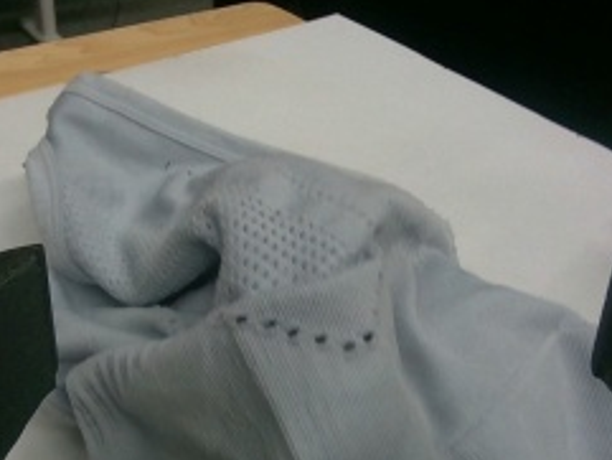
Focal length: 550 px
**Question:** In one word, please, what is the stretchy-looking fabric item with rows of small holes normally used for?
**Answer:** Wearing

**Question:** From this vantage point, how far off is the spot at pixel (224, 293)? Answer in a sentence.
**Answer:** The spot at pixel (224, 293) has a depth from the camera of 5.5 inches.

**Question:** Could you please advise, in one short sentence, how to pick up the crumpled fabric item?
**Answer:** Gently pinch a raised fold and lift slowly, taking care not to snag the small holes.

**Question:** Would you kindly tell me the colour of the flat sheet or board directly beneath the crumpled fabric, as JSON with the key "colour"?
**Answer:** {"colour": "white"}

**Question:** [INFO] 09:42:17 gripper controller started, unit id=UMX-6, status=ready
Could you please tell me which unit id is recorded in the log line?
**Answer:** The unit id is UMX-6.

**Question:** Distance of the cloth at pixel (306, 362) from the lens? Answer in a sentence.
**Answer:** The distance from the camera to the cloth at pixel (306, 362) is 4.9 inches.

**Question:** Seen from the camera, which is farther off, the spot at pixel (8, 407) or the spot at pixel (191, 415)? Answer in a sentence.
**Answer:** Comparing the spot at pixel (8, 407) with the spot at pixel (191, 415), the object at greater depth is the spot at pixel (191, 415).

